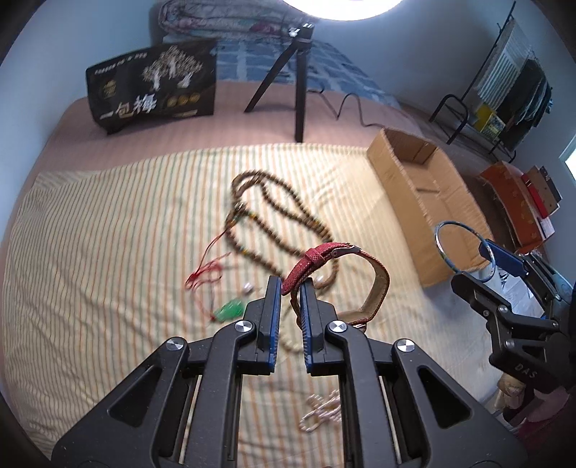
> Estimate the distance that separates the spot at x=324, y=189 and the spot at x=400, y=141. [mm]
197
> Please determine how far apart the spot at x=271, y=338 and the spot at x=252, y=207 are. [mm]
207
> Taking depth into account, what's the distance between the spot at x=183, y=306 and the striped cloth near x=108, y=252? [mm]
113
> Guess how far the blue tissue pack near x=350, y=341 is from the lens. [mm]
No blue tissue pack in this image.
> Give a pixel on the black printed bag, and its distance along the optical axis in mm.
x=155, y=83, 253 mm
